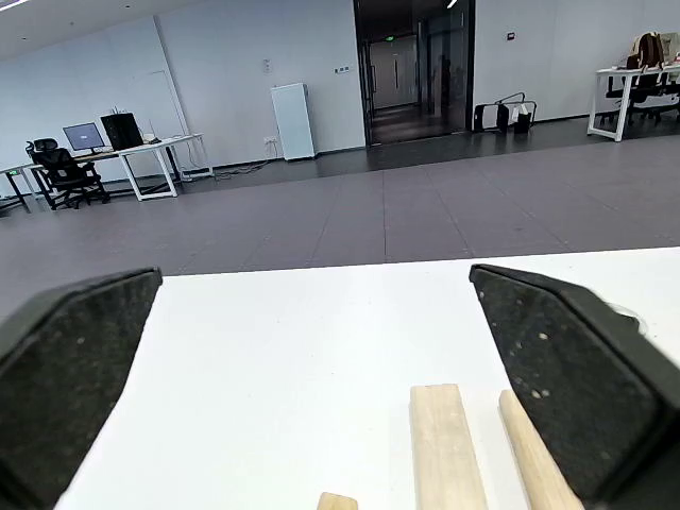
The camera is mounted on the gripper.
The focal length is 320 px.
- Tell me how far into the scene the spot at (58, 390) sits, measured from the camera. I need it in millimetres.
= 60
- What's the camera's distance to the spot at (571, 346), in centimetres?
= 6.1
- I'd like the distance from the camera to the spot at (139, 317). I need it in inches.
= 3.4
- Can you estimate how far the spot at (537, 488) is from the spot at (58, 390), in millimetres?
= 241
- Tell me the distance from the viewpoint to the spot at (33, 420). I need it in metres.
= 0.054
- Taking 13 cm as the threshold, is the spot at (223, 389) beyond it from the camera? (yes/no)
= Yes.
